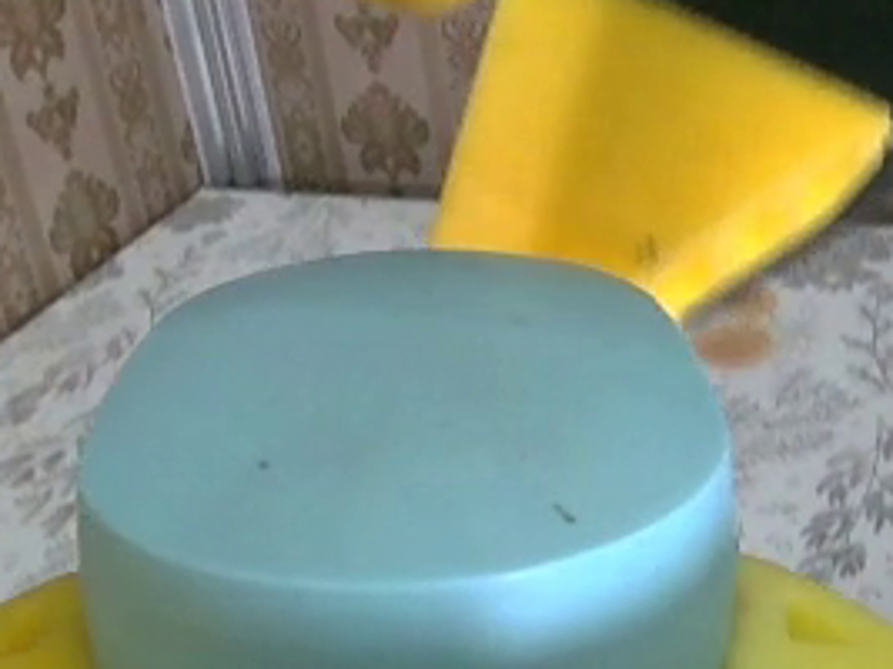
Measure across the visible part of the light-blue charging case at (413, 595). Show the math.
Physical size ≈ 3.5 cm
Endpoints: (87, 615), (734, 577)
Apparent size = √((734 - 87)² + (615 - 577)²) = 648 px
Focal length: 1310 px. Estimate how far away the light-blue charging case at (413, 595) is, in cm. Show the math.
Depth = focal length × physical size / apparent size = 1310 × 3.5 / 648 = 7.1 cm
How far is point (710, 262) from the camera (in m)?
0.16
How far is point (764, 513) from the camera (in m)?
0.51
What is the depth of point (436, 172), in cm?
89.4
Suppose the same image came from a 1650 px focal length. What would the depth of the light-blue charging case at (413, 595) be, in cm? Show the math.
Depth = focal length × physical size / apparent size = 1650 × 3.5 / 648 = 8.9 cm
